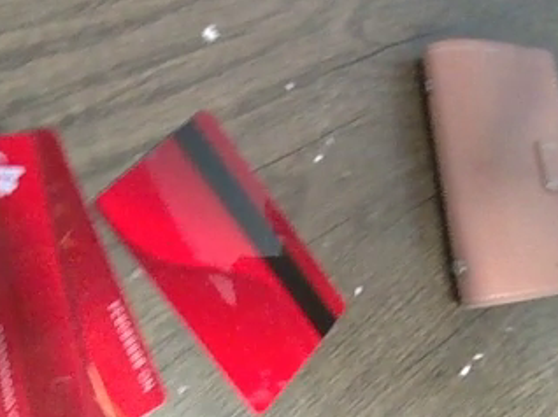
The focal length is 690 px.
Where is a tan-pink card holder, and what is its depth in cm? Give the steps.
Pixel: (507, 160)
Edges: (490, 42), (532, 298)
Span in the image = √((532 − 490)² + (298 − 42)²) = 259 px
True span ≈ 10.4 cm
Distance = focal length × true span / span in the image = 690 × 10.4 / 259 = 27.7 cm
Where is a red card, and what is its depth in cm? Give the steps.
Pixel: (192, 212)
Edges: (149, 155), (304, 359)
Span in the image = √((304 − 149)² + (359 − 155)²) = 256 px
True span ≈ 8.4 cm
Distance = focal length × true span / span in the image = 690 × 8.4 / 256 = 22.6 cm
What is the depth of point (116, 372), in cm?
19.1
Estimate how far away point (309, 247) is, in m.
0.238
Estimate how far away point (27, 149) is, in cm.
18.1
